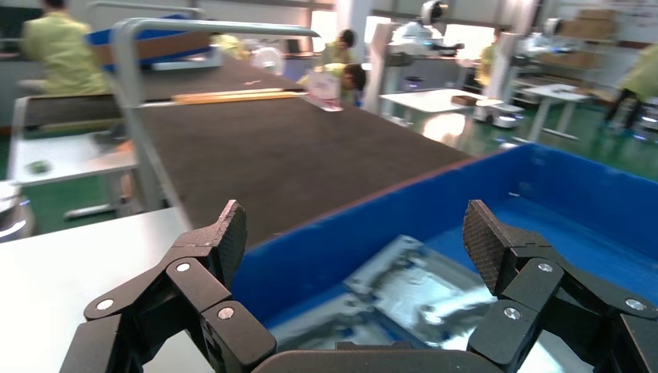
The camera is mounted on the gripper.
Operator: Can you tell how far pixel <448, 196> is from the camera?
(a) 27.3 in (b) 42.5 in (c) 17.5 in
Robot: c
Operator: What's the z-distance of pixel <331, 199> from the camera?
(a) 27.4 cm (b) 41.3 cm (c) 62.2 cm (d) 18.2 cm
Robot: c
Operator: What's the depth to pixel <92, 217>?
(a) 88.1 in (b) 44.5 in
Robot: a
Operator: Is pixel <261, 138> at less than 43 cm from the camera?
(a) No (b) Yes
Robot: a
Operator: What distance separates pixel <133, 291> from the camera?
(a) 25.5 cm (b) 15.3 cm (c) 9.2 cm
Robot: c
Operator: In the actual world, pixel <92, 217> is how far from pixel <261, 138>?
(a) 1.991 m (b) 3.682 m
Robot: a
